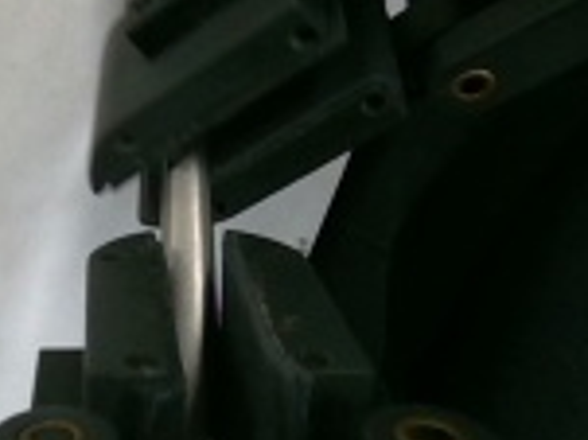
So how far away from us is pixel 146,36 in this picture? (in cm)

10.2 cm

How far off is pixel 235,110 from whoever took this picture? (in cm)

10.3 cm

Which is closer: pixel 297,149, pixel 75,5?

pixel 297,149

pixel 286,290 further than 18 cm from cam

no

